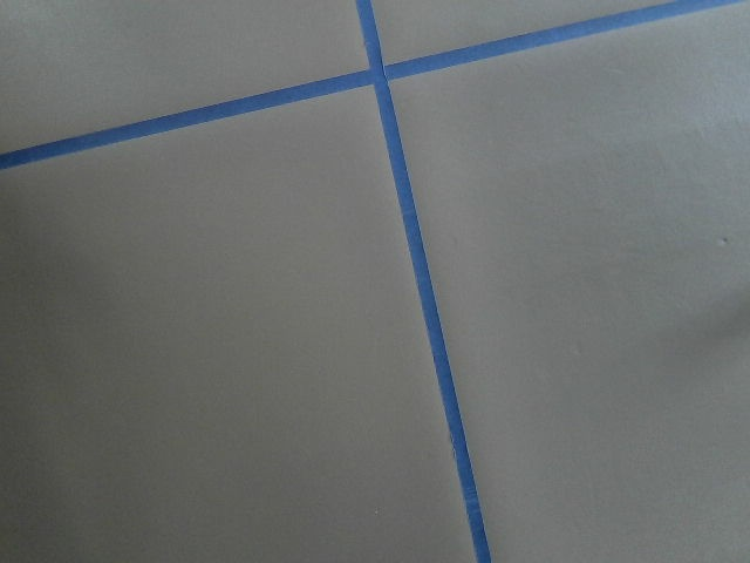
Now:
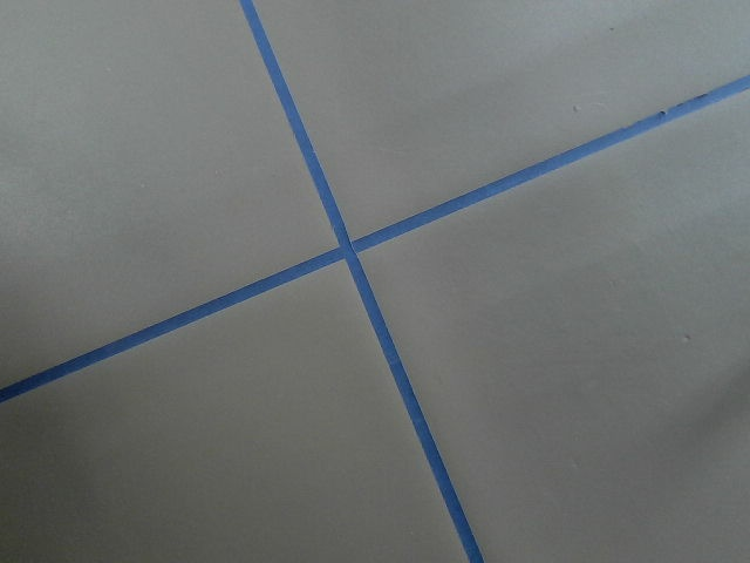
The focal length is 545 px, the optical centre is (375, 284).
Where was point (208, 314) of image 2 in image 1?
[204, 121]
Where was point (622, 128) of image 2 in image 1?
out of view
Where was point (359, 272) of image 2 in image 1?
[387, 103]
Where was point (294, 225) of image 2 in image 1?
[321, 33]
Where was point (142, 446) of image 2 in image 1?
[112, 257]
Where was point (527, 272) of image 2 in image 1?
[575, 139]
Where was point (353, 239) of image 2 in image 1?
[386, 63]
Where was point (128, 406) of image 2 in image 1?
[100, 210]
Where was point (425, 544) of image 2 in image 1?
[407, 406]
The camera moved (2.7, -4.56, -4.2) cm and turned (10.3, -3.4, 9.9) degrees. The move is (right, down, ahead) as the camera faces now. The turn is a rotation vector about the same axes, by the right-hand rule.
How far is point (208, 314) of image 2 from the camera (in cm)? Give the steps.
In image 1: (204, 121)
Lens distortion: small
Without the rotation = (204, 121) rotated by (-10.3, 3.4, -9.9) degrees = (228, 252)
Parallax in y = 252 - 314 = -62 px
Pixels from centre = 252 - 284 = -32 px
Depth = (focal length * move down - pixels from centre * move ahead) / parallax = (545 * (-4.56) - (-32) * (-4.2)) / (-62) = (-2485.2 - 134.4) / (-62) = -2619.6 / (-62) = 42.3 cm
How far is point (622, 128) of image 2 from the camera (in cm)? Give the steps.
In image 1: out of view, so can't triangulate
Depth ≈ 42.2 cm
